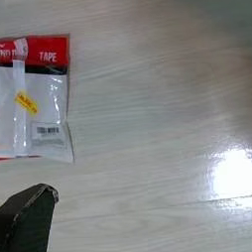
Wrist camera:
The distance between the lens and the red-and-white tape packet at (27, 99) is 53.9 cm.
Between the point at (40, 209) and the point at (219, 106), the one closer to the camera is the point at (40, 209).
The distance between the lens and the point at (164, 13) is 49.1 cm.
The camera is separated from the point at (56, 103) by 53.1 cm.
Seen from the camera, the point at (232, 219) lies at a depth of 51.8 cm.
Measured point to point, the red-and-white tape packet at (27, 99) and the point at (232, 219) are 31.1 cm apart.
